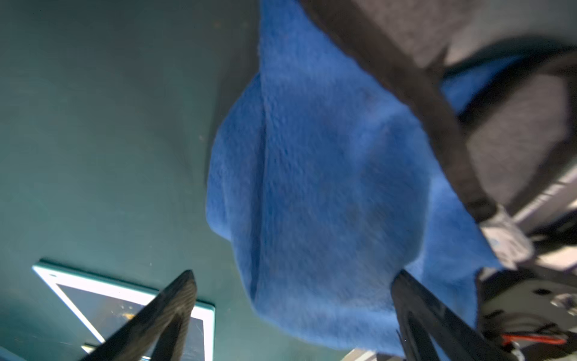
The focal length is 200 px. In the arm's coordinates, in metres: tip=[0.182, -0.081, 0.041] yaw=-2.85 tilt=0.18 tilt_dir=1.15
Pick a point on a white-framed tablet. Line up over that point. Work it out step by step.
White-framed tablet: at (93, 295)
Going straight down, the gripper lands at: (297, 218)
Error right in the image ≈ -0.236 m
Error up in the image ≈ -0.150 m
Image right, in the arm's axes = (cos(yaw), sin(yaw)) = (cos(-2.85), sin(-2.85)) = (-0.958, -0.287)
Image up, in the arm's axes = (-sin(yaw), cos(yaw)) = (0.287, -0.958)
Move = error right × image right + error up × image up = -0.236 × (-0.958, -0.287) + (-0.150) × (0.287, -0.958) = (0.183, 0.211) m
Target = tip + move = (0.182, -0.081) + (0.183, 0.211) = (0.365, 0.130) m
Distance to move = √(0.183² + 0.211²) = 0.279 m
Lined up already (within 0.02 m)? 0.279 ≥ 0.02, so no
